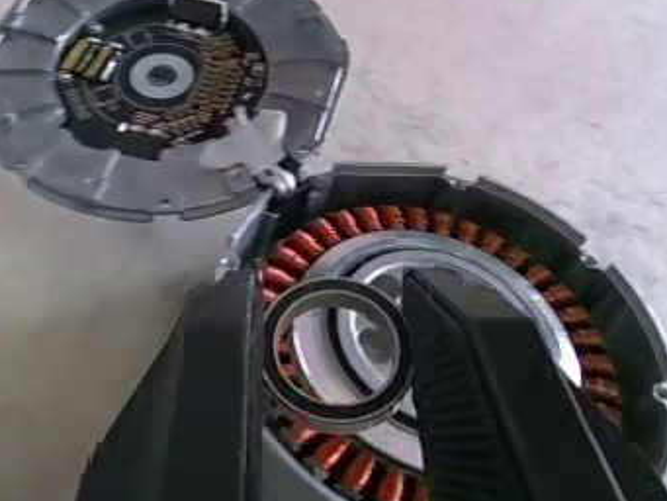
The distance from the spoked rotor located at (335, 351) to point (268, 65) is 8.2 cm.
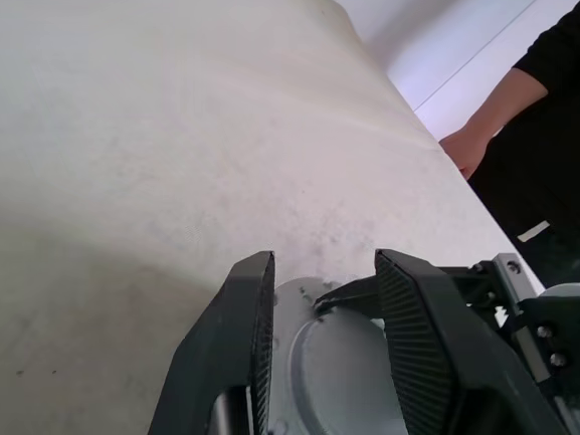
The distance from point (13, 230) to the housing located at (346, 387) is 13.2 cm.
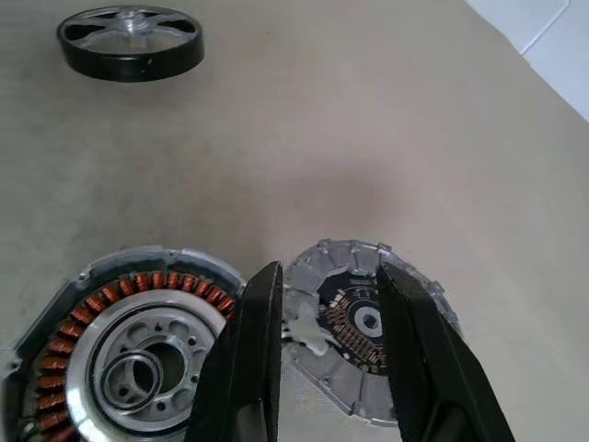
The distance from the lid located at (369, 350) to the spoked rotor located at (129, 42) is 22.6 cm.
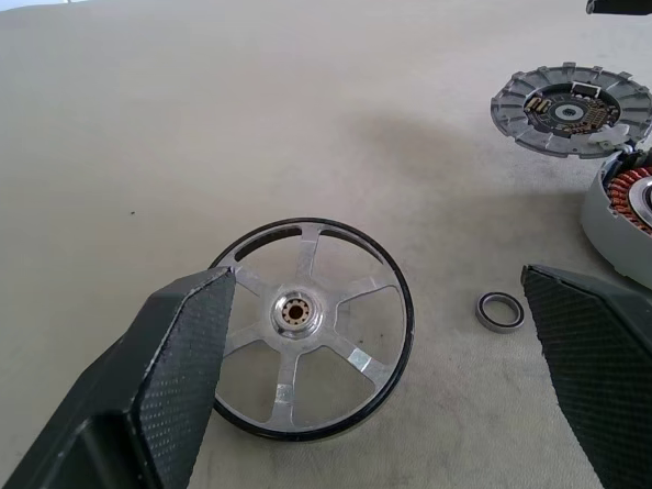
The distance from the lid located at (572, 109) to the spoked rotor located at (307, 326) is 21.8 cm.
